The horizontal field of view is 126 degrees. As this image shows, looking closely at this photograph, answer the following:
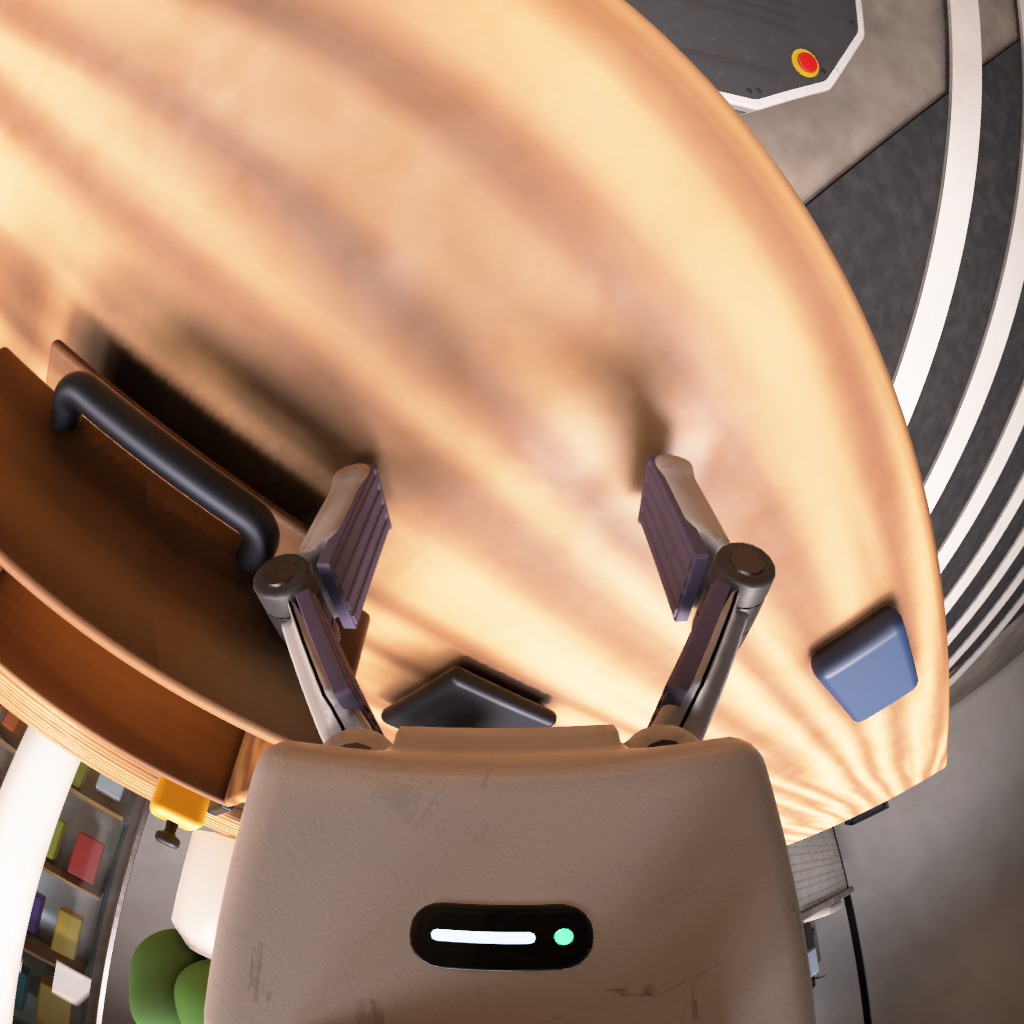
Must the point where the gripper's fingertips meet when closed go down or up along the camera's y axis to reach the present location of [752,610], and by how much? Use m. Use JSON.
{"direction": "down", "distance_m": 0.025}

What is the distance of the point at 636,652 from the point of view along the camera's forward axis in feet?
0.681

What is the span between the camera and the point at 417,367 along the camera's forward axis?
0.125 m

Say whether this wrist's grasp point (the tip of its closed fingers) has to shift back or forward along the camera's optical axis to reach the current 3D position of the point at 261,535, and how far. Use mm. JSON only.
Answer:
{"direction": "back", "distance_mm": 34}

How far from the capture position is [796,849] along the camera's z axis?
5.390 ft

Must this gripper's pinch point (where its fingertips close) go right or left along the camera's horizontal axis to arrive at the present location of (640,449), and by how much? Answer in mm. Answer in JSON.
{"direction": "right", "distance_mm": 40}

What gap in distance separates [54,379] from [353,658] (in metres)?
0.142

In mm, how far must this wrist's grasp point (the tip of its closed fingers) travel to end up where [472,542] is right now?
35

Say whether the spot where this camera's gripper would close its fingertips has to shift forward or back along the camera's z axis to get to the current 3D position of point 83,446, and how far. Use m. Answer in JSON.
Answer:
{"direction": "back", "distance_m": 0.051}

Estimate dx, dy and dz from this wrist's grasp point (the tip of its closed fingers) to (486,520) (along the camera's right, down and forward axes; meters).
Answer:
(-0.009, 0.005, 0.023)

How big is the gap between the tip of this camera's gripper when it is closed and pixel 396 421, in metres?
0.043

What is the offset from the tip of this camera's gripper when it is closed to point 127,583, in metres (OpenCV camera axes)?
(-0.089, 0.019, -0.056)

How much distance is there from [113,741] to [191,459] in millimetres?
140

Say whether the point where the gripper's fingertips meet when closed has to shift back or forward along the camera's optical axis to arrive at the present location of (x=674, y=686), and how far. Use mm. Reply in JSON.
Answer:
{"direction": "back", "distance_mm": 63}

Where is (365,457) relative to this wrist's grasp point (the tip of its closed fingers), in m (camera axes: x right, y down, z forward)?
(-0.047, -0.015, 0.007)

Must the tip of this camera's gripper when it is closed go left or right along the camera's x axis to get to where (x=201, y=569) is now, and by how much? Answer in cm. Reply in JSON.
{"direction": "left", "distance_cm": 7.8}

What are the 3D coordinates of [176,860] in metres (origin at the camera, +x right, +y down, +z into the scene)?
(-2.674, 2.778, 2.260)

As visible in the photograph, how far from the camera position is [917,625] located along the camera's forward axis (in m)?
0.211

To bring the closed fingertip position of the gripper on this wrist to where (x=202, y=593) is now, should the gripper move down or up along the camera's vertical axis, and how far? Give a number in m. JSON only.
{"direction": "down", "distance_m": 0.022}
